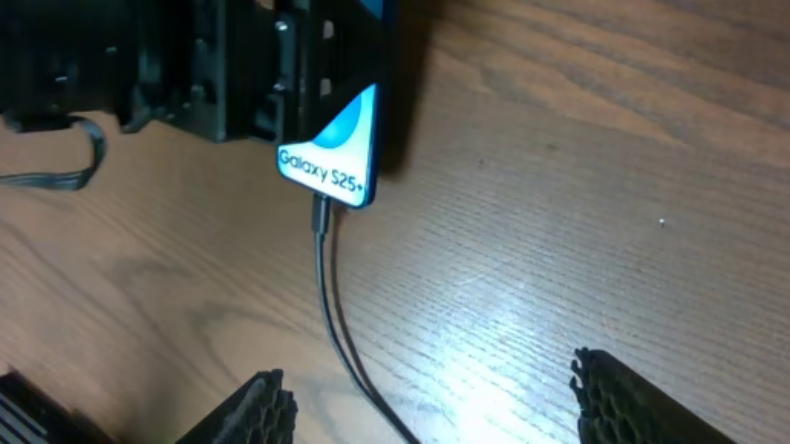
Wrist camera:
In the gripper's forward direction, the gap from the tips to the phone measures 179 mm.
Laterally, the phone lies away from the gripper tips by 46 mm left.
